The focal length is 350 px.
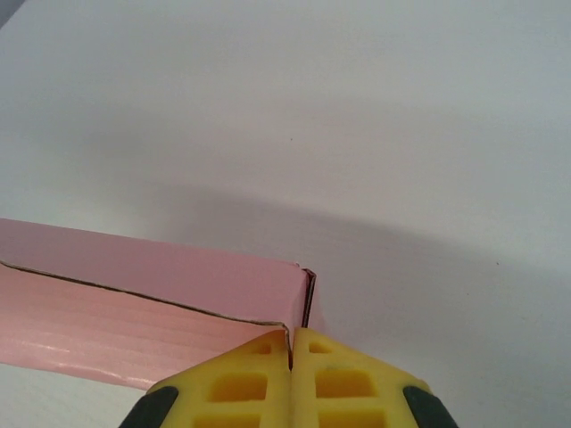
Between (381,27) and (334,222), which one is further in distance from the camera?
(381,27)

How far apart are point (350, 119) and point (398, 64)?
2.36 inches

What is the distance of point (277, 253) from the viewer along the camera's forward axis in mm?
220

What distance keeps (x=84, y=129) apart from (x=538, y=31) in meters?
0.39

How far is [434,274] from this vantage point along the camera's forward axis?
189 mm

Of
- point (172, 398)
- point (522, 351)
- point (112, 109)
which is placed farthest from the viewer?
point (112, 109)

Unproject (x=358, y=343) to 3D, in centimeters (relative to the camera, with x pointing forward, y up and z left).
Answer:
(18.4, -6.9, -3.8)

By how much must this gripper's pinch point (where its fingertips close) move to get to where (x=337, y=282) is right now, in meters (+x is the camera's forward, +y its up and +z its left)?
(0.108, -0.004, -0.028)

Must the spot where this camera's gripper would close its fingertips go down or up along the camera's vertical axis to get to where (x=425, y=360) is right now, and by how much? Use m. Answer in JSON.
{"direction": "down", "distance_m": 0.037}

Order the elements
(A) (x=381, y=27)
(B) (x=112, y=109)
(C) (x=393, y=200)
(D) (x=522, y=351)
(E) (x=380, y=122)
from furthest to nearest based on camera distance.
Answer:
(B) (x=112, y=109), (A) (x=381, y=27), (E) (x=380, y=122), (C) (x=393, y=200), (D) (x=522, y=351)

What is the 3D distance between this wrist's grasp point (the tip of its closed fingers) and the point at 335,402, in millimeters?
35

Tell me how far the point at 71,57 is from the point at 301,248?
15.13 inches

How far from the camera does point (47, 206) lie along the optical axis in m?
0.30

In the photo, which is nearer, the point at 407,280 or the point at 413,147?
the point at 407,280

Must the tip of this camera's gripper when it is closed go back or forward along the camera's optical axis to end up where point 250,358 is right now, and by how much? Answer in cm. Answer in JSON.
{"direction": "back", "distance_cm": 1.8}

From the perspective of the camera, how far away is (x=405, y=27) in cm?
27.6

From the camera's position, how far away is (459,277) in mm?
184

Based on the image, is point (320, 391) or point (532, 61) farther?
point (532, 61)

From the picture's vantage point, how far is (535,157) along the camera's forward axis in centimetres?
20.1

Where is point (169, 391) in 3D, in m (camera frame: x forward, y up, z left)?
(0.062, -0.032, 0.021)

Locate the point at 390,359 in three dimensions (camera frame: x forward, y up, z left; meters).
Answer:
(0.176, -0.074, -0.052)

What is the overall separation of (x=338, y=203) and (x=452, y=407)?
124mm

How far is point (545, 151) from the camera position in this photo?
0.20 m

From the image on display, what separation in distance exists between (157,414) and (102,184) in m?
0.28

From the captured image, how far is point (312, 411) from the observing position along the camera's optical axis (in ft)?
0.19

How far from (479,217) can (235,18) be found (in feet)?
0.98

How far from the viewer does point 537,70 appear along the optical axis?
0.740ft
